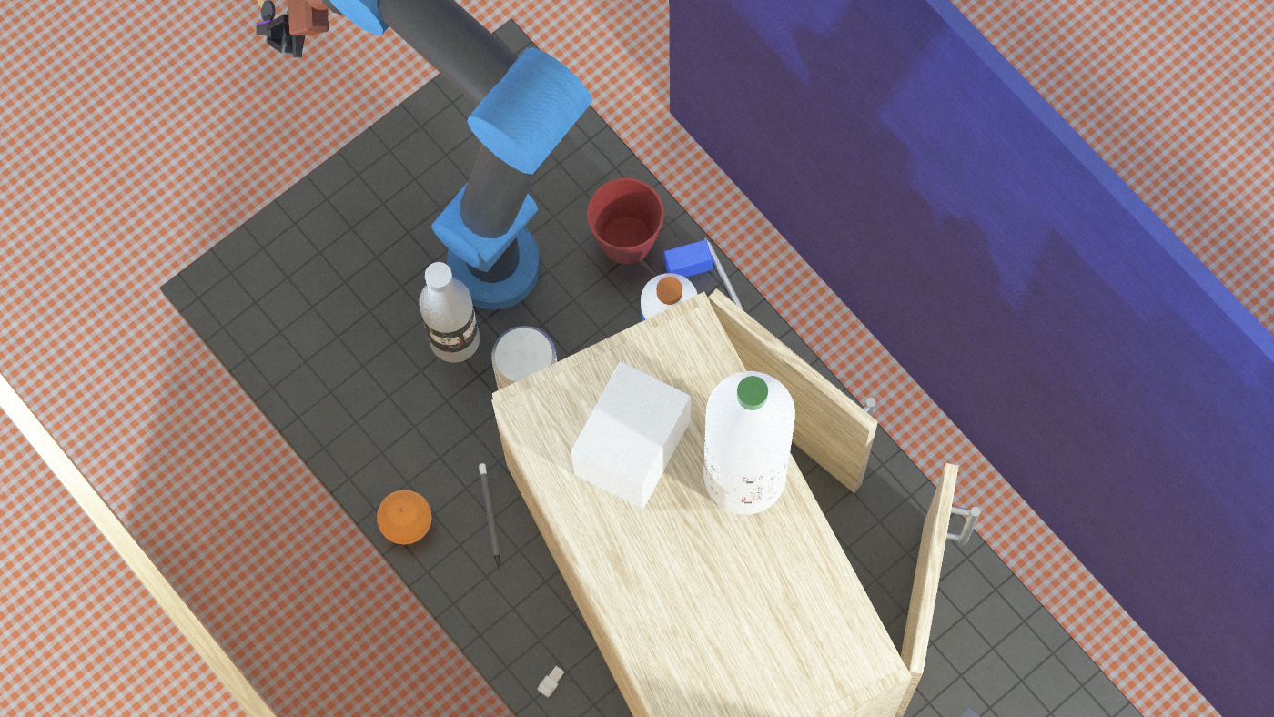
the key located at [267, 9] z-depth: 2.93 m
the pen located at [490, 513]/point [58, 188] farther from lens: point [58, 188]
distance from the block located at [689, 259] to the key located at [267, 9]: 0.59 m
